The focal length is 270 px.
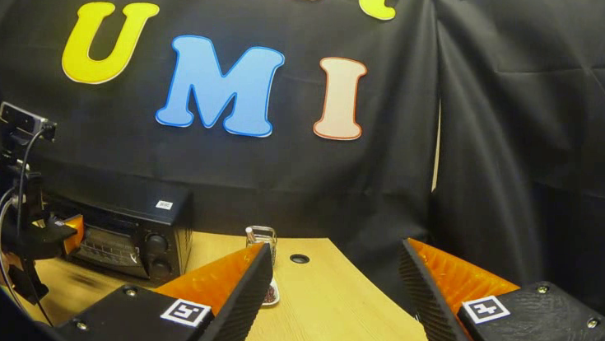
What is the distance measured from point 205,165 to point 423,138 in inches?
28.21

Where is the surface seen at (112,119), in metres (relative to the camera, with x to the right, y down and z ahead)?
(-0.532, -0.133, 0.576)

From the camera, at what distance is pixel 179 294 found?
93 millimetres

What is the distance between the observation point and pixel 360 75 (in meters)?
0.79

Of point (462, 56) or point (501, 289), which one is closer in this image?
point (501, 289)

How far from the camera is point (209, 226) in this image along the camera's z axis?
71.3cm

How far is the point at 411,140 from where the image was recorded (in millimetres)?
844

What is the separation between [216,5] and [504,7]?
1055mm

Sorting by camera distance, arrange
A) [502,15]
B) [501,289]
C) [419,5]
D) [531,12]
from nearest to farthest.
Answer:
[501,289] < [531,12] < [502,15] < [419,5]

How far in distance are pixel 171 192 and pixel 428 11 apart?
121.1 cm

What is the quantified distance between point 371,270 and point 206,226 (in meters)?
0.57

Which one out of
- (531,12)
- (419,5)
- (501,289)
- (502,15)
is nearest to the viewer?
(501,289)

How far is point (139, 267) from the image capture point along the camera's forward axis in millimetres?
390

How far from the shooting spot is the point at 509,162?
2.224ft

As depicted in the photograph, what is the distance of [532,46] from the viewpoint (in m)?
0.54

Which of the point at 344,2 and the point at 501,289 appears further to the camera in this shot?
the point at 344,2

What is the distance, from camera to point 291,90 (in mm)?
719

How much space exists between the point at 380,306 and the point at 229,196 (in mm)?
494

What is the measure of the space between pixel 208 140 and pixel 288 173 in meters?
0.25

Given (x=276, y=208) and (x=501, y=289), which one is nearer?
(x=501, y=289)

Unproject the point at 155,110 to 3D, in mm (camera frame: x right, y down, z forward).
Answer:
(-399, -164, 613)

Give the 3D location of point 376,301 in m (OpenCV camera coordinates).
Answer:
(0.141, 0.316, 0.471)

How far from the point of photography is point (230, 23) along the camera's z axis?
635 millimetres
